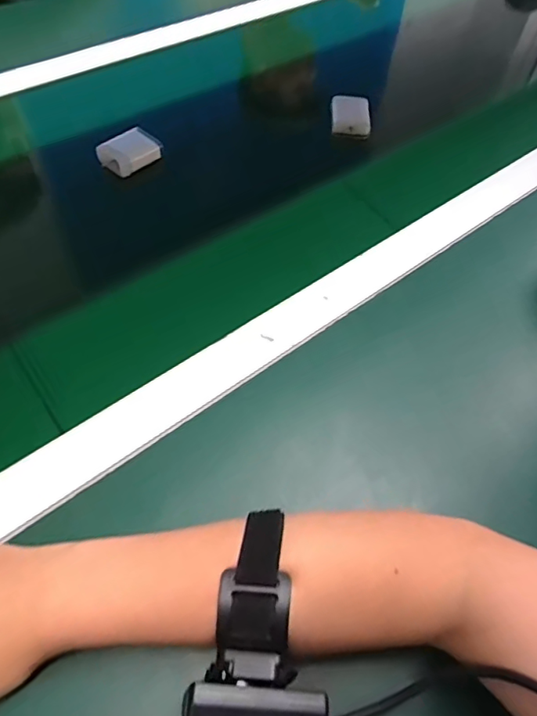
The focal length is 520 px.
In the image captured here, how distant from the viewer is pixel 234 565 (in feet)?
0.902

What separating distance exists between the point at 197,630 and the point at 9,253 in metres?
0.952

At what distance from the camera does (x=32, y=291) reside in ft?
3.512

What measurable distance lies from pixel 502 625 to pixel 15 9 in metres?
0.944

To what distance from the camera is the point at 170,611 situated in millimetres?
268

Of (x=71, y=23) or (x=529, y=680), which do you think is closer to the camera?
(x=529, y=680)

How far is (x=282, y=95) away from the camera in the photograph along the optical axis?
1.383m

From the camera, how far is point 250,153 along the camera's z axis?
4.910 feet

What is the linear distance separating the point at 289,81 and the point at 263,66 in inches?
3.20

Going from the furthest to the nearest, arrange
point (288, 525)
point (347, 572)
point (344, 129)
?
1. point (344, 129)
2. point (288, 525)
3. point (347, 572)

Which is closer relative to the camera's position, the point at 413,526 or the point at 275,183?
the point at 413,526

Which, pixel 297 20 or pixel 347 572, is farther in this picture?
pixel 297 20

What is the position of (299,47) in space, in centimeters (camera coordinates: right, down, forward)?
(7.9, -79.2, 130.2)

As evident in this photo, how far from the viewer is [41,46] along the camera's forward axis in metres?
0.808

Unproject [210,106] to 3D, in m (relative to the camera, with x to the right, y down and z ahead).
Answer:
(-0.156, -0.686, 1.407)

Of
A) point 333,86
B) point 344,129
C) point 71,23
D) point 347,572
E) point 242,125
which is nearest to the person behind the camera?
point 347,572

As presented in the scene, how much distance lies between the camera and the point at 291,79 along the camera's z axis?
136.1 cm

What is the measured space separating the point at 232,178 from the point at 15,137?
2.300 feet

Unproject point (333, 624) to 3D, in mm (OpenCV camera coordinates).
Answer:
(32, 132, 266)

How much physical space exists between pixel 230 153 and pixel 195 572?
1.419 metres

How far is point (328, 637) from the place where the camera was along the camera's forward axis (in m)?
0.267

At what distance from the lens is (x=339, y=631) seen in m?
0.267

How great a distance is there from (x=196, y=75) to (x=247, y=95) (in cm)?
14.2
